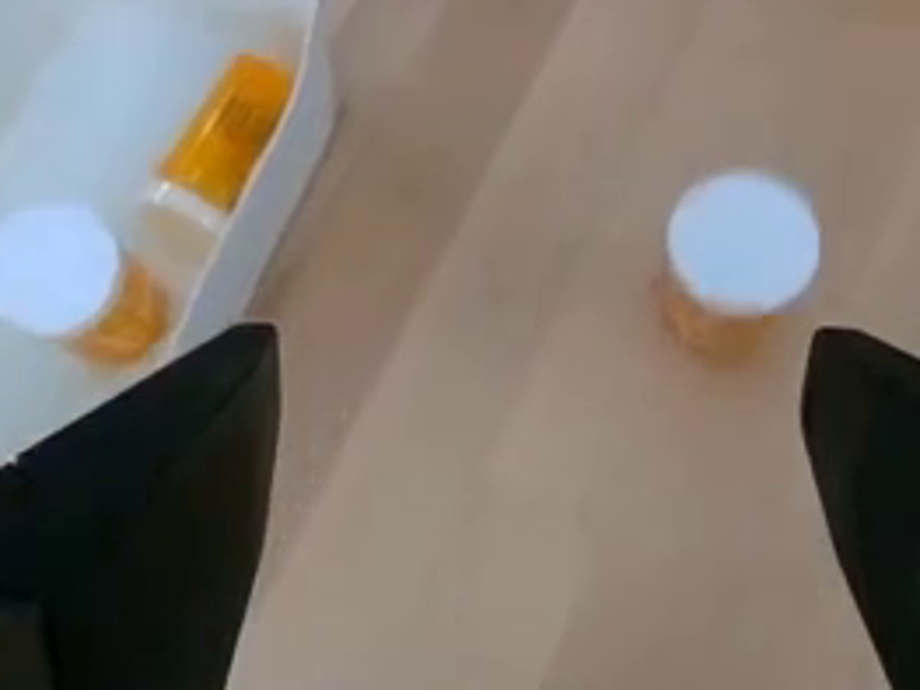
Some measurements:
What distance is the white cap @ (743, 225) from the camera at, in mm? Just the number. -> 345
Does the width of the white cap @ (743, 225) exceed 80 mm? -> No.
